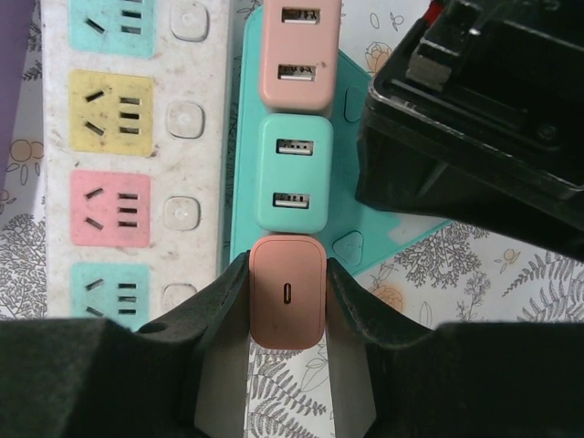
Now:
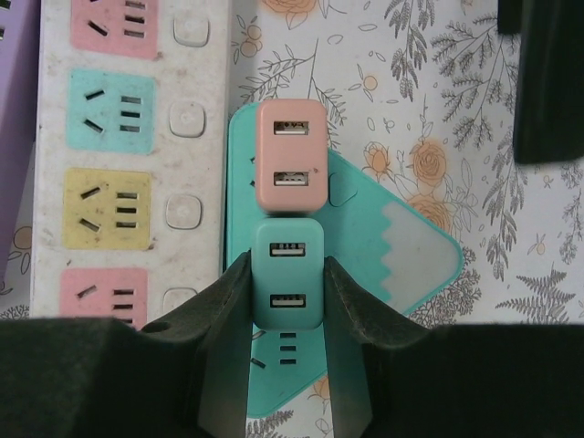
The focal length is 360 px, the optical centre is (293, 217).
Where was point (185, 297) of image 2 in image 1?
[187, 204]
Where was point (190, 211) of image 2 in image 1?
[191, 119]
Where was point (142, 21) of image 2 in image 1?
out of view
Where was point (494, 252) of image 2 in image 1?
hidden
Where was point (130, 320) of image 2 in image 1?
[138, 223]
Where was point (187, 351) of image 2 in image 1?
on the gripper
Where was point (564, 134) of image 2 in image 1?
moved
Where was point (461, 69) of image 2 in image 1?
out of view
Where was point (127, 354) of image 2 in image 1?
on the gripper
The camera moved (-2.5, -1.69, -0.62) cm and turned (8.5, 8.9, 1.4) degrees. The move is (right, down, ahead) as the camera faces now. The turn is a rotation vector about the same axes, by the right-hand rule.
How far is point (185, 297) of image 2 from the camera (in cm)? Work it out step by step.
In image 1: (187, 204)
Lens distortion: small
Corrected for the turn = (187, 204) rotated by (-8.5, -8.9, -1.4) degrees = (122, 262)
Parallax in x = 122 - 185 = -63 px
Pixels from centre = 122 - 293 = -171 px
Depth = (focal length · move right - pixels from centre · move ahead) / parallax = (360 · (-2.5) - (-171) · (-0.62)) / (-63) = (-900 - 106.02) / (-63) = -1006.02 / (-63) = 16.0 cm
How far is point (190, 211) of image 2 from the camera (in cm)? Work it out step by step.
In image 1: (191, 119)
Lens distortion: small
Corrected for the turn = (191, 119) rotated by (-8.5, -8.9, -1.4) degrees = (129, 174)
Parallax in x = 129 - 190 = -61 px
Pixels from centre = 129 - 293 = -164 px
Depth = (focal length · move right - pixels from centre · move ahead) / parallax = (360 · (-2.5) - (-164) · (-0.62)) / (-61) = (-900 - 101.68) / (-61) = -1001.68 / (-61) = 16.4 cm
